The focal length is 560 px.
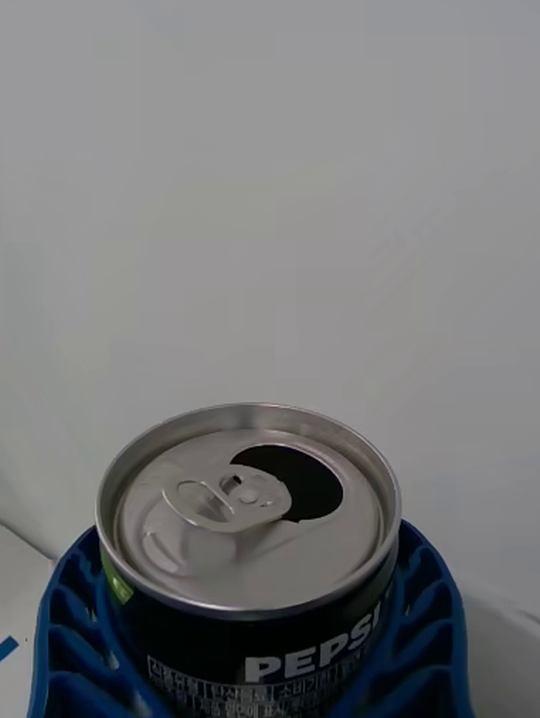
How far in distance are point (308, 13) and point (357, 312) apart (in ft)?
0.400

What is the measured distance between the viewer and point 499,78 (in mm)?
181

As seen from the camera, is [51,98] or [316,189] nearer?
[316,189]

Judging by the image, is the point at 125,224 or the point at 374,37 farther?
the point at 125,224

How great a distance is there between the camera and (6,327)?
0.466 m

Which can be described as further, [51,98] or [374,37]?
[51,98]

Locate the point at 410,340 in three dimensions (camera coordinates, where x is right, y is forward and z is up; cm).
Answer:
(6.0, 24.1, 0.8)

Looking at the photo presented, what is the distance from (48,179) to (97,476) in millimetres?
251

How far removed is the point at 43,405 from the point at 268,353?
0.279m

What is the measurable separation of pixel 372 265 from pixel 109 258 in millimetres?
177

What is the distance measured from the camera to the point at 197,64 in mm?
245

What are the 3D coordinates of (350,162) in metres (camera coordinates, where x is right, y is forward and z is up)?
(0.032, 0.223, 0.079)

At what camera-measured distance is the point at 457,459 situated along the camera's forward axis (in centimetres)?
25.1

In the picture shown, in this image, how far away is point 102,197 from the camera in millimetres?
320

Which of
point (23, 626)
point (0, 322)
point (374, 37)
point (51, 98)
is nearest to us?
point (374, 37)

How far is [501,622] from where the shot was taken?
0.260 metres

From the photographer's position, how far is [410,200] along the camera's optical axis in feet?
0.707

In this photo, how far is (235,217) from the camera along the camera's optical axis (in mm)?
268

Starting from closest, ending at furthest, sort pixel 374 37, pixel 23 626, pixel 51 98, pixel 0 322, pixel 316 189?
1. pixel 374 37
2. pixel 316 189
3. pixel 51 98
4. pixel 0 322
5. pixel 23 626

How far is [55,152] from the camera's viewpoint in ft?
1.080

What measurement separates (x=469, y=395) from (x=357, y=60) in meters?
0.140

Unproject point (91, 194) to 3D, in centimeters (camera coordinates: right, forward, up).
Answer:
(-10.7, 32.5, 9.8)

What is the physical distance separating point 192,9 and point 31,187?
181 millimetres
